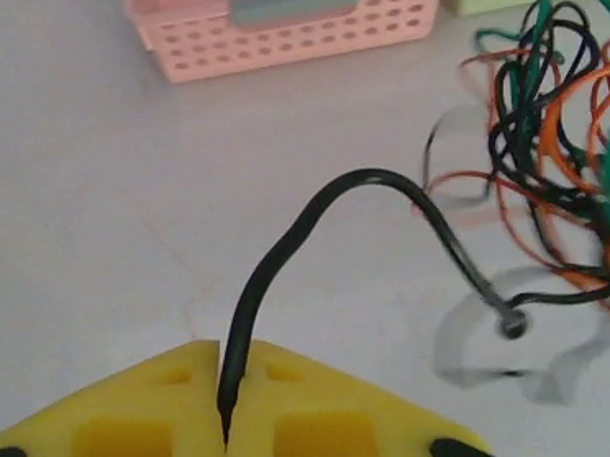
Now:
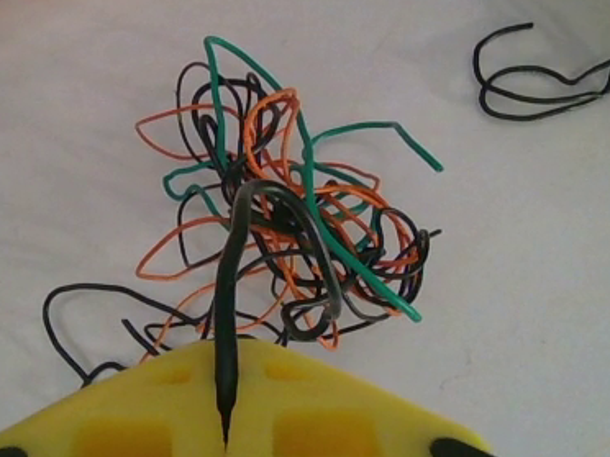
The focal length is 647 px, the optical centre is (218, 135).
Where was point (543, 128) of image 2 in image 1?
out of view
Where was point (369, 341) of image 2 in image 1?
[563, 432]
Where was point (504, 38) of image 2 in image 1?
out of view
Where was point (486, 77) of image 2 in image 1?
out of view
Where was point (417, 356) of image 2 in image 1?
out of view
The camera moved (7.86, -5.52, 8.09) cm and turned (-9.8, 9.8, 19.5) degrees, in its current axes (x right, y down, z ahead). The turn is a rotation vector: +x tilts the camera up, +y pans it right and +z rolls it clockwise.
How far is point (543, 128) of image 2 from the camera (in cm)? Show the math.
Match in image 1: out of view, so can't triangulate
Depth by eye ~ 30.1 cm
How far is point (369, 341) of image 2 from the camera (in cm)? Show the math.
Match in image 1: (563, 432)
Lens distortion: small
With the camera's turn undone = (563, 432) rotated by (9.8, -9.8, -19.5) degrees = (472, 195)
Parallax in y = 195 - 341 = -146 px
Pixels from centre = 195 - 135 = 60 px
Depth = (focal length * move down - pixels from centre * move ahead) / parallax = (647 * (-5.52) - 60 * 8.09) / (-146) = (-3571.44 - 485.4) / (-146) = -4056.84 / (-146) = 27.8 cm
